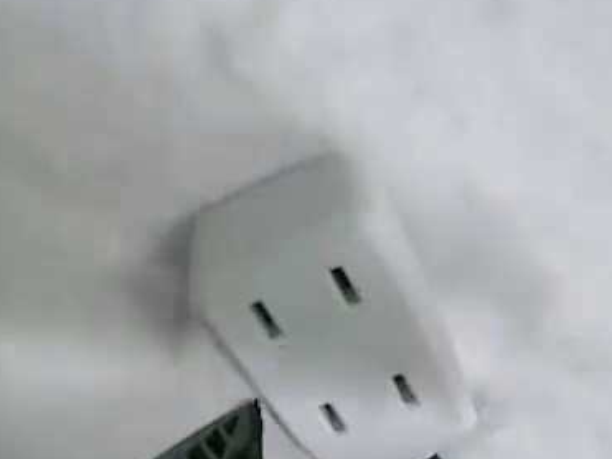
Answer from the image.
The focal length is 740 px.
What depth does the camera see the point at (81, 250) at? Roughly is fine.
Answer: 121 millimeters
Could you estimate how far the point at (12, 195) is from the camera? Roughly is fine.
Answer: 115 millimeters
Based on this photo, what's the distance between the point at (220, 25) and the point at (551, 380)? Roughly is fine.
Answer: 92 millimeters
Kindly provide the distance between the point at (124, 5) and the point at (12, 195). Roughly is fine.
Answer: 34 millimeters
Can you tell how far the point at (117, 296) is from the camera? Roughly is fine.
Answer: 126 millimeters
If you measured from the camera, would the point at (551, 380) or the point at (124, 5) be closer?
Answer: the point at (124, 5)
